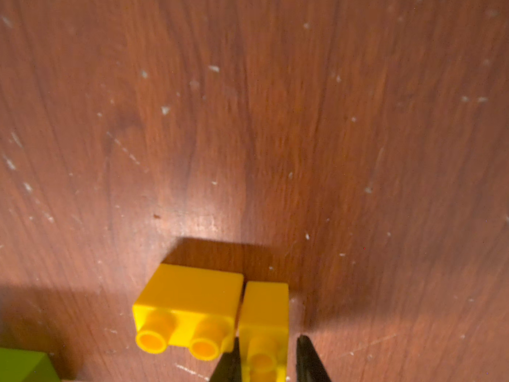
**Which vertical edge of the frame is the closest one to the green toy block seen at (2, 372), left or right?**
left

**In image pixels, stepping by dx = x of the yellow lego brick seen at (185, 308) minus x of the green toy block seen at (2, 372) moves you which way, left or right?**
right

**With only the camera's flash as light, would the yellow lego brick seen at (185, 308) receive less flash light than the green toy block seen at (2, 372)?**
no

